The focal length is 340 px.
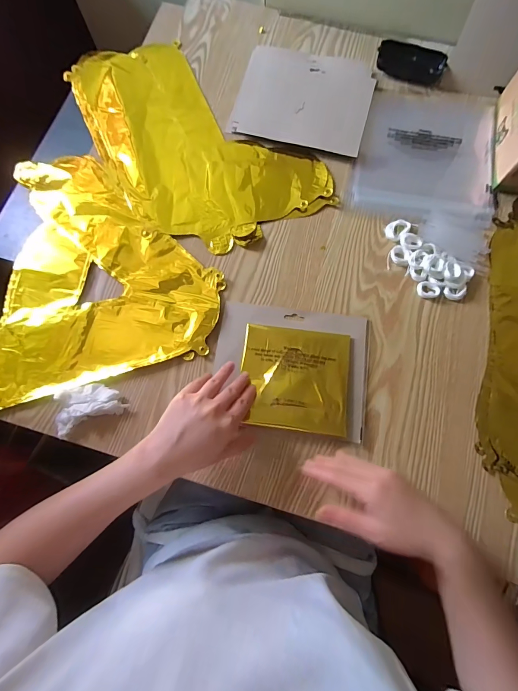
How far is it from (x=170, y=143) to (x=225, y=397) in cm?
43.5

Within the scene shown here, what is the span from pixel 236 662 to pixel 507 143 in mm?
694

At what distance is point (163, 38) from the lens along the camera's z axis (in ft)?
2.052

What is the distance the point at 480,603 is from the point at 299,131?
0.644m

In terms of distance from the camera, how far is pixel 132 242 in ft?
1.640

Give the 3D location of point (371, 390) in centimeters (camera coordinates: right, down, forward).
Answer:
(14.3, 5.8, 43.9)

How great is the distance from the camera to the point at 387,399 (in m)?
0.437

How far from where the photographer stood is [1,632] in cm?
24.9

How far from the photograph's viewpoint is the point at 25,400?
0.442 meters

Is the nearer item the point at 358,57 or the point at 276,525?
the point at 276,525

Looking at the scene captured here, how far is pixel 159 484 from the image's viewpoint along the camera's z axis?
347mm

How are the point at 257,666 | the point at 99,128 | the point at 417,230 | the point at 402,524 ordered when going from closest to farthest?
the point at 257,666
the point at 402,524
the point at 417,230
the point at 99,128

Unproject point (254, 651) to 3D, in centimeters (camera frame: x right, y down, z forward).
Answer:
(-0.3, 19.9, 22.4)

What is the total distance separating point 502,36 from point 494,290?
1.323 ft

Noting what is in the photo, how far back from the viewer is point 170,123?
22.41 inches

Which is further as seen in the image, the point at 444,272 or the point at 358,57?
the point at 358,57

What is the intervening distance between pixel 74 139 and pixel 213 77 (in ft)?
0.897

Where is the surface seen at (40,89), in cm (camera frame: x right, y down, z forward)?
(-66.0, -77.3, 103.8)

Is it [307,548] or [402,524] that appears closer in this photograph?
[402,524]

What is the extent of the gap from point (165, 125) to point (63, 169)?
0.587 ft

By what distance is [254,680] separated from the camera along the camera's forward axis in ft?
0.688

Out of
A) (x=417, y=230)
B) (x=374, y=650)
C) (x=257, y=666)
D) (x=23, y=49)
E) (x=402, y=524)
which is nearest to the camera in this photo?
(x=257, y=666)

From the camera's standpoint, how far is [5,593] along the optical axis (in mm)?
275
